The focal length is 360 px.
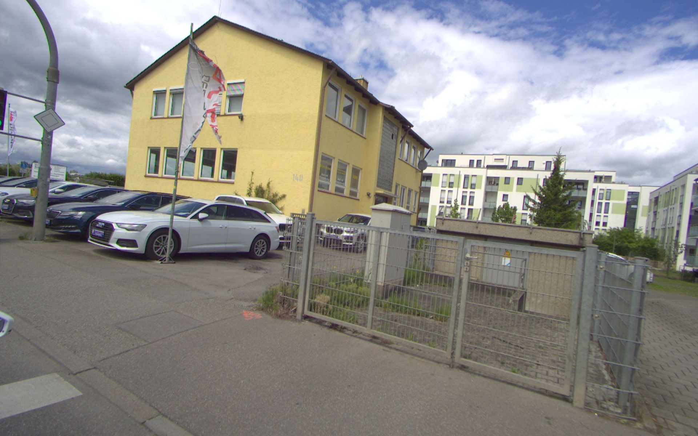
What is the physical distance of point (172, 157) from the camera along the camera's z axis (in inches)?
983

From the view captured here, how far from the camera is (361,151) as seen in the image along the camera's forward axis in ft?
65.4

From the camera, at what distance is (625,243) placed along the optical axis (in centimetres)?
5510

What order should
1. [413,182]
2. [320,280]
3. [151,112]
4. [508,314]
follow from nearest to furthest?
[320,280] → [508,314] → [151,112] → [413,182]

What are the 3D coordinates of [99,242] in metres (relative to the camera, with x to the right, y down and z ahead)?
(-5.19, 0.28, 7.43)

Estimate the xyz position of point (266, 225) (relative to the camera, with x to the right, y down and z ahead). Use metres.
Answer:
(-2.45, -0.06, 10.47)

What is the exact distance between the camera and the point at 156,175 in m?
21.3

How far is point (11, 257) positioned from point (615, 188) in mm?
97372

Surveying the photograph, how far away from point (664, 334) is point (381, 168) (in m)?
16.0

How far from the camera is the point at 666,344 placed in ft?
17.9

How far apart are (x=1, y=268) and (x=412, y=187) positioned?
25088 millimetres

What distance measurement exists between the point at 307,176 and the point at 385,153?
6.60 meters

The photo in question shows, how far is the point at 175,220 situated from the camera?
8.07 meters

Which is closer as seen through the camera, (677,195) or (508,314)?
(508,314)

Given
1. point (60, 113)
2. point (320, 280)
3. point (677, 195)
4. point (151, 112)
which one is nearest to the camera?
point (320, 280)

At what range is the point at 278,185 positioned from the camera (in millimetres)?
16910

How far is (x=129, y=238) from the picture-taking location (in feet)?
24.1

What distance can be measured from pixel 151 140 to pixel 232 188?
736cm

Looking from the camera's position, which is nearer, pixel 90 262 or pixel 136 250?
pixel 90 262

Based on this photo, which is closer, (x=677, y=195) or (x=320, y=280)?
(x=320, y=280)

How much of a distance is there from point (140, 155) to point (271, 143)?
405 inches

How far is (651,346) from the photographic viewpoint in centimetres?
519

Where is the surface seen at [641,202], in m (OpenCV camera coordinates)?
(63.25, -5.37, 78.03)
